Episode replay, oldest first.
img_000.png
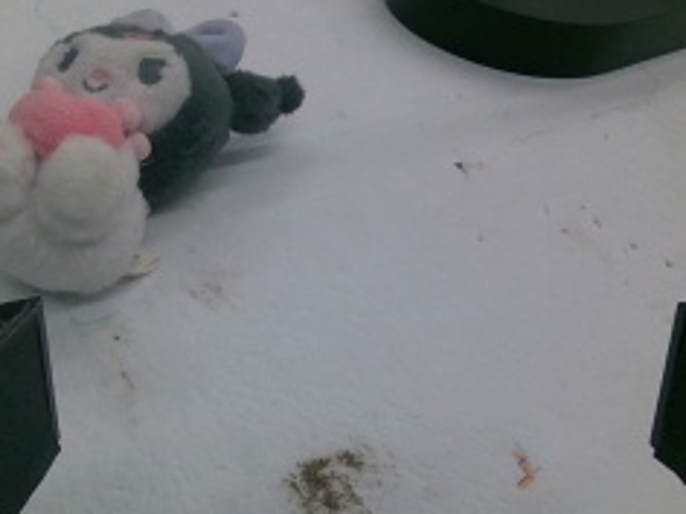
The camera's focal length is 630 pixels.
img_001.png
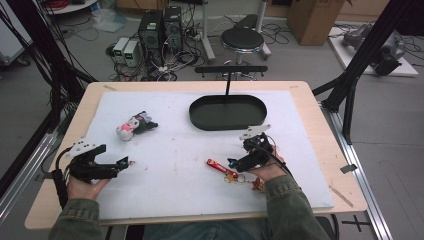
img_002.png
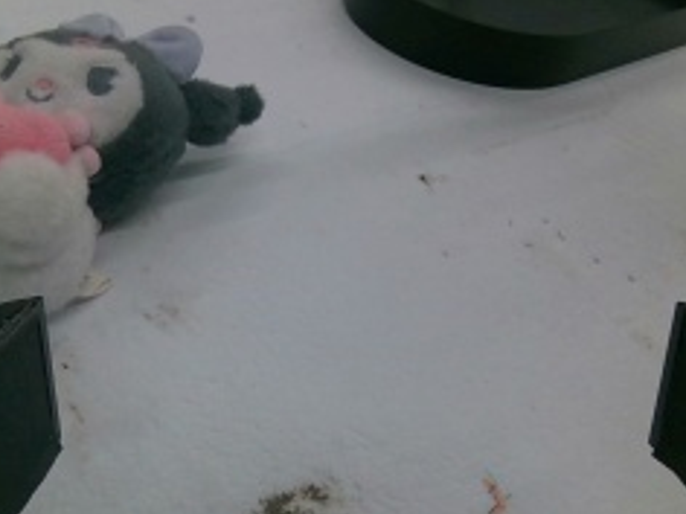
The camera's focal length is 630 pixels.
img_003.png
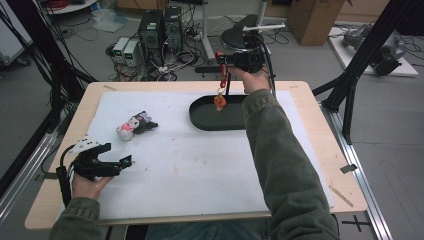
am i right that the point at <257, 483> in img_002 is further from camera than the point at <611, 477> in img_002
No
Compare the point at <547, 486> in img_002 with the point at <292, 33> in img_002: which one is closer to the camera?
The point at <547, 486> in img_002
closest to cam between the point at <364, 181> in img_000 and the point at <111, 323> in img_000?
The point at <111, 323> in img_000
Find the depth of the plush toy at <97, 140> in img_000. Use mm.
Approximately 168 millimetres
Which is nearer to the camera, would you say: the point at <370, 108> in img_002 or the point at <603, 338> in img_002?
The point at <603, 338> in img_002
